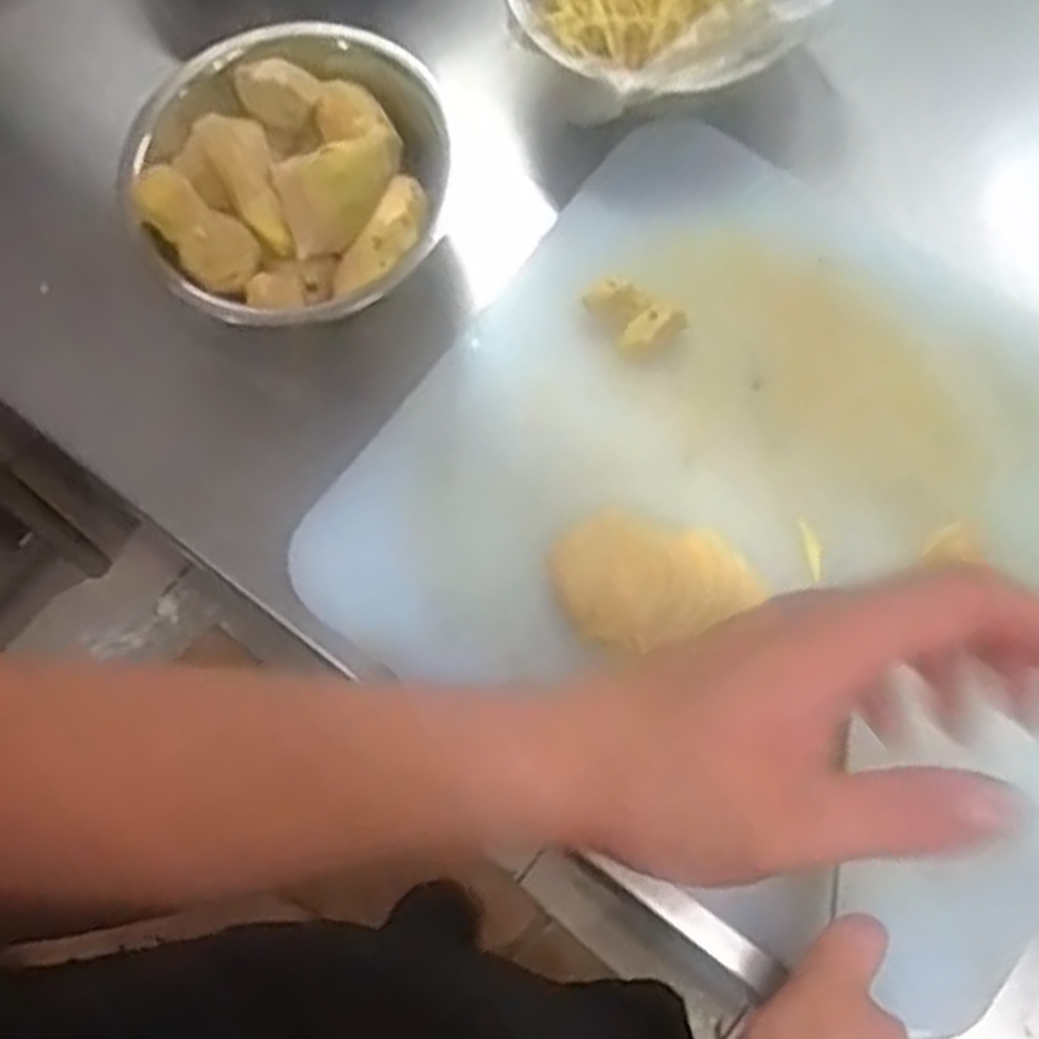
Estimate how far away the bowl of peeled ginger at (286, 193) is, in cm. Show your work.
Edge pixels: (122, 175), (449, 175)
True size ≈ 17.2 cm
Apparent size = 449 - 122 = 327 px
Focal length ≈ 1130 px
Depth = focal length · true size / apparent size = 1130 · 17.2 / 327 = 59.4 cm
